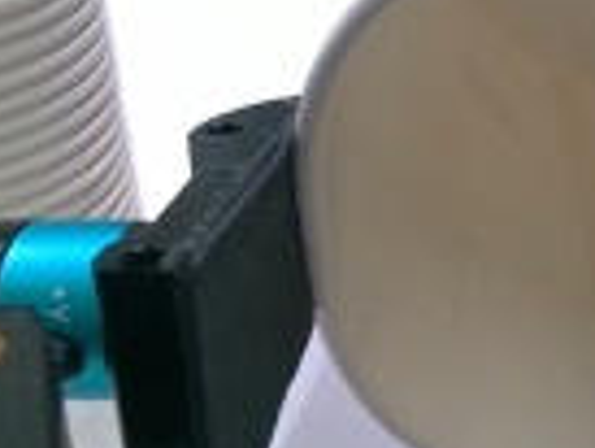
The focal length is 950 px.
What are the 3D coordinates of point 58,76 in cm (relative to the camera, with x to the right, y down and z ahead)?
(-5.0, -3.2, 21.6)

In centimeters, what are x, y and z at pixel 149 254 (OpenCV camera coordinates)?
(-1.1, 0.2, 7.7)

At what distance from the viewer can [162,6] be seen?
0.41m

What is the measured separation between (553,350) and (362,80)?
35mm

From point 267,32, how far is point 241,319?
0.32 m

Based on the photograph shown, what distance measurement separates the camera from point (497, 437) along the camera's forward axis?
0.323 ft

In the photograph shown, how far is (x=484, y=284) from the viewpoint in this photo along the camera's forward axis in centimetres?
9.8

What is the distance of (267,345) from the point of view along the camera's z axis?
0.297 ft

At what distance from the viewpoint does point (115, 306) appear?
76mm

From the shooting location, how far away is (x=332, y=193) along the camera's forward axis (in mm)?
96

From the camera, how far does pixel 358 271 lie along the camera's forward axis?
0.10 m

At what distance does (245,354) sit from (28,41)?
0.14 meters

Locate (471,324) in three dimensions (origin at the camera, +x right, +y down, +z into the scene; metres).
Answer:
(0.018, 0.011, 0.099)

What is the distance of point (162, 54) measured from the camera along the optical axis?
379 mm

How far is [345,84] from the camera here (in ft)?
0.30

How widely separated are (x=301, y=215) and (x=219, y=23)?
31.3 centimetres
